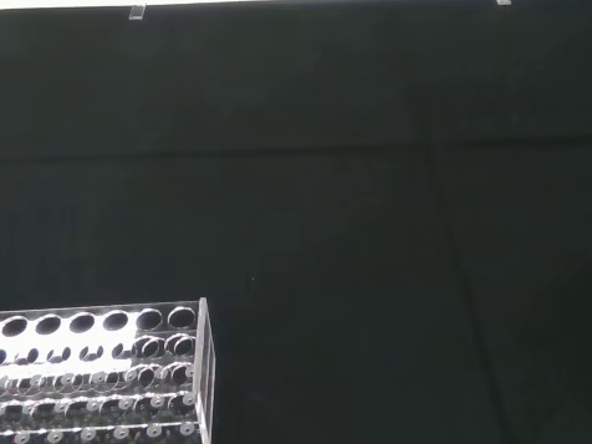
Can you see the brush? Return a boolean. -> False
Distance of the spot at pixel x=238, y=54 from the lens? Give it in inches. Digits only. -> 37.5
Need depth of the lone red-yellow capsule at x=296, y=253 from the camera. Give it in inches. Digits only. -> Not in the image
From this vantage point, how far off is the rack at x=62, y=378? Give it in inches. Digits only. -> 21.9
Does the photo show a scale? Return a boolean. -> False
